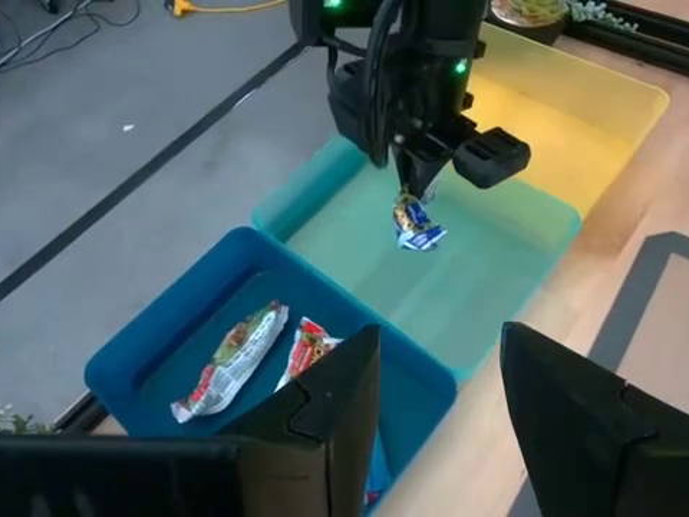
Operator: depth from camera for the wrapper seen at <421, 229>
I need it in inches. Just the number.
Robot: 16.9
Operator: depth from camera for the blue bin seen at <167, 365>
I need it in inches. Just the number.
Robot: 17.7
Operator: depth from camera for the surface at <152, 358>
I need it in inches. Just the number.
Robot: 17.4
Operator: depth from camera for the surface at <518, 59>
I need it in inches. Just the number.
Robot: 21.5
